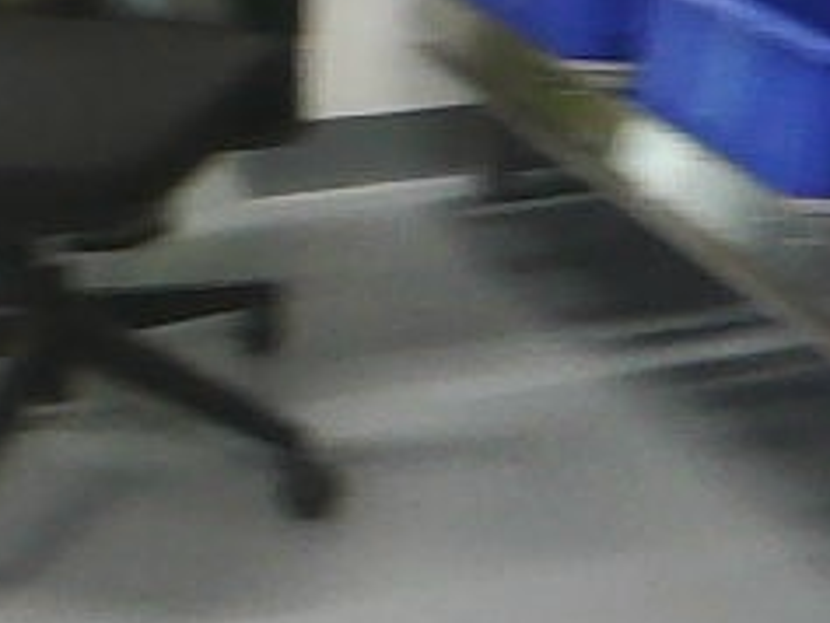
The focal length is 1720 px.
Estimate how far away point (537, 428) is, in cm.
197.4
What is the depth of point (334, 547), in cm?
178.2
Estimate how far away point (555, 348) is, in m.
2.140
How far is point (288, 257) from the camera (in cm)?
250.8
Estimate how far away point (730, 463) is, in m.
1.900
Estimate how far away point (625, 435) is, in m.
1.965
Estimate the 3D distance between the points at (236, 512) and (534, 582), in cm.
35.2
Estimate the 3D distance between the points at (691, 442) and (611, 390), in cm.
13.7
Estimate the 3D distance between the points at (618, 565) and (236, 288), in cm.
83.2
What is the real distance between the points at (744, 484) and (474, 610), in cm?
37.2
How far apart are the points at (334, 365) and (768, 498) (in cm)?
57.4
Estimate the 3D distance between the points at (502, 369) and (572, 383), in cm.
8.8
